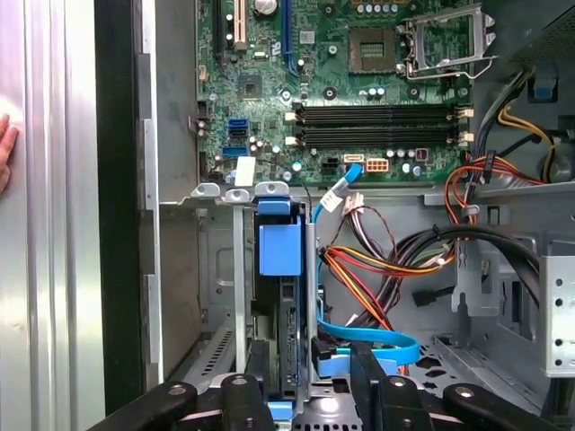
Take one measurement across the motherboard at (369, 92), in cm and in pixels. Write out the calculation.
Actual span ≈ 24.2 cm
Edge pixels: (198, 92), (469, 92)
Span in the image = 469 - 198 = 271 px
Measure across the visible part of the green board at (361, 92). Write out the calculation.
Actual span ≈ 24.1 cm
Edge pixels: (199, 92), (469, 92)
Span in the image = 469 - 199 = 270 px
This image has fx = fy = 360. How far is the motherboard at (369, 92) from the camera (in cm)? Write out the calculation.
Distance = focal length · actual span / span in the image = 360 · 24.2 / 271 = 32.1 cm
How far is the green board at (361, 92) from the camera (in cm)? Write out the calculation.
Distance = focal length · actual span / span in the image = 360 · 24.1 / 270 = 32.1 cm
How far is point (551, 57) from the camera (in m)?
0.277
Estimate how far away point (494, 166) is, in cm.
27.8
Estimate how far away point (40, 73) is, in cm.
34.6
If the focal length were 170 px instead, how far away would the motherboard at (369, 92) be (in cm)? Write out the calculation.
Distance = focal length · actual span / span in the image = 170 · 24.2 / 271 = 15.2 cm
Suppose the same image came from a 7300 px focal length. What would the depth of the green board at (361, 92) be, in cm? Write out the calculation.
Distance = focal length · actual span / span in the image = 7300 · 24.1 / 270 = 651.6 cm
